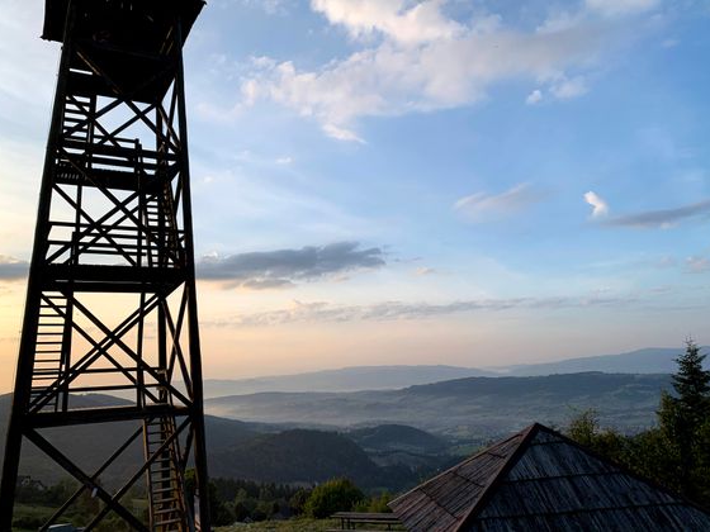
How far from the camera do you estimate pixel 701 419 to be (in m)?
39.1

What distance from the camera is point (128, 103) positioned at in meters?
12.2

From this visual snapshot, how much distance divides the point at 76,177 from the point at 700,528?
1669cm

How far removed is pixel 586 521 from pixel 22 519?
37913 millimetres

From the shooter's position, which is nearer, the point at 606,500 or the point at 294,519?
the point at 606,500

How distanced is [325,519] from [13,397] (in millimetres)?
29092

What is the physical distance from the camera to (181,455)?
1312 centimetres

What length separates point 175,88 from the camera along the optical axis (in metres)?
12.8

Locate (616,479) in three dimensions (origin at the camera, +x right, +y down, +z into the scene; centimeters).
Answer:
(623, 509, 1182)

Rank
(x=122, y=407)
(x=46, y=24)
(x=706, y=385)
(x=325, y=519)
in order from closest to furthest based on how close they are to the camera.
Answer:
(x=122, y=407) < (x=46, y=24) < (x=325, y=519) < (x=706, y=385)

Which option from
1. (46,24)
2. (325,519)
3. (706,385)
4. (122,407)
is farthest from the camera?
(706,385)

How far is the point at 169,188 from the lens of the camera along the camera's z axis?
44.6ft

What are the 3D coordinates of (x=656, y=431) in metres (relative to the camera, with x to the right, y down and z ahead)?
(23.92, 13.15, 39.45)

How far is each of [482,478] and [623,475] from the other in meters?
3.37

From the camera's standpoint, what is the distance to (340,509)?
37040 millimetres

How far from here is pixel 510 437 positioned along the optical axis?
14.0m

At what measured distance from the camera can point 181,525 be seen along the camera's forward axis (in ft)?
41.4

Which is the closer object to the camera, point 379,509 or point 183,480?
point 183,480

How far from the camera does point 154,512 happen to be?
12725 mm

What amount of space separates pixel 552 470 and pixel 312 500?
3016 centimetres

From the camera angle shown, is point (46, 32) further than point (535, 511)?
Yes

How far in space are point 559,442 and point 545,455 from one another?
2.50 ft

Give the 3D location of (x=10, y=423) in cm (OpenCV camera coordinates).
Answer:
(-662, 304, 963)
